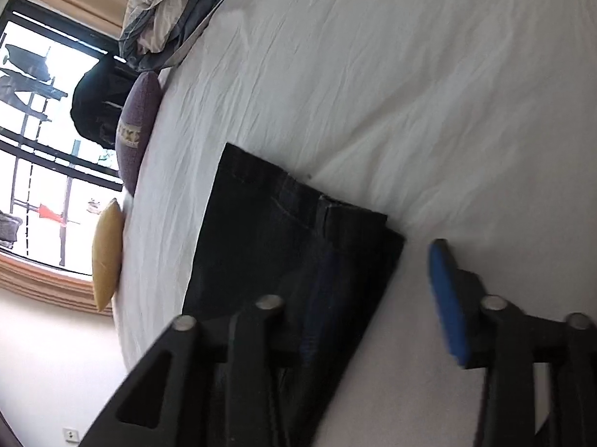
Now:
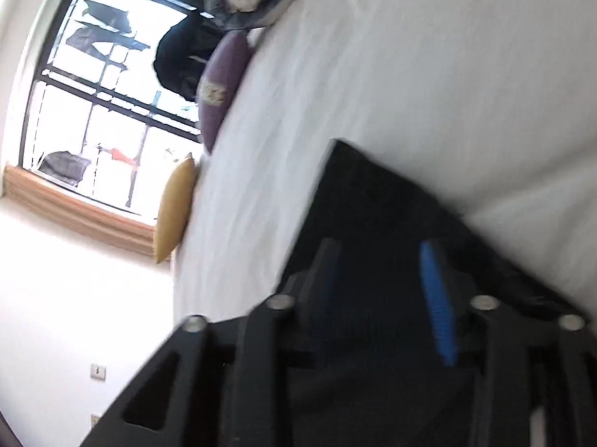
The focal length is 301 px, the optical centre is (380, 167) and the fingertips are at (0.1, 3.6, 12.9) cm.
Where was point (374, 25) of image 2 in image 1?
[256, 52]
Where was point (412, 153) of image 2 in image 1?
[277, 143]
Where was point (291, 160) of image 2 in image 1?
[199, 178]
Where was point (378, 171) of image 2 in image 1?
[254, 159]
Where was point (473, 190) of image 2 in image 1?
[312, 158]
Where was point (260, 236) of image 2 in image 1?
[182, 248]
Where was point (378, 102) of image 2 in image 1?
[256, 112]
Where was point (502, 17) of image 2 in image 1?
[337, 32]
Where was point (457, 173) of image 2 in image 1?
[302, 149]
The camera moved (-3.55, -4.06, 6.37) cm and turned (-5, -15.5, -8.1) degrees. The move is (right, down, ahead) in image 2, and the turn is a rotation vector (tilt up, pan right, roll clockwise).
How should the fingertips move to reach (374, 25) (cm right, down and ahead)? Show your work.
In image 1: (256, 52)
Lens distortion: too large to triangulate
Depth ≈ 29.6 cm
Right of the camera ≈ -0.6 cm
Down from the camera ≈ -15.2 cm
From the fingertips = (right, down, depth) − fingertips = (-0.6, -15.2, 29.6) − (0.1, 3.6, 12.9) = (-0.7, -18.8, 16.7) cm
Would closing now pinch that exact spot? no
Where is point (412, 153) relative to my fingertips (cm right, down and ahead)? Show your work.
In image 1: (277, 143)
Lens distortion: too large to triangulate
Depth ≈ 19.3 cm
Right of the camera = (x − centre x) × depth / focal length = (412 − 380) × 19.3 / 301 = 2.1 cm
Down from the camera = (y − centre y) × depth / focal length = (153 − 167) × 19.3 / 301 = -0.9 cm
From the fingertips = (right, down, depth) − fingertips = (2.1, -0.9, 19.3) − (0.1, 3.6, 12.9) = (2.0, -4.5, 6.4) cm
Would closing now pinch that exact spot? no
